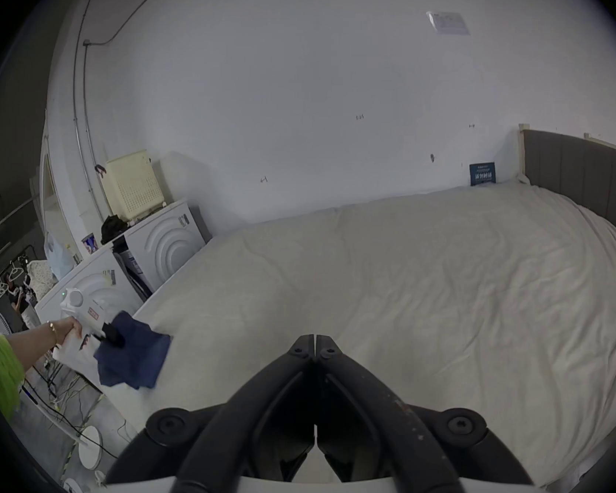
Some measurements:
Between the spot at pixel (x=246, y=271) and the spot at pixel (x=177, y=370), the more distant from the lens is the spot at pixel (x=246, y=271).
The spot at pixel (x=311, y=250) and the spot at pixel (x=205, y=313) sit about 42.4 centimetres from each other.
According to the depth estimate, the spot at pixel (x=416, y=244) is 58.0 centimetres from the camera.
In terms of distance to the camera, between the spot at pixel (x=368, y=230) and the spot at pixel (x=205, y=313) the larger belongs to the spot at pixel (x=368, y=230).
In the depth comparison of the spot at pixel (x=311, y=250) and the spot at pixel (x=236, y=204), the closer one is the spot at pixel (x=311, y=250).
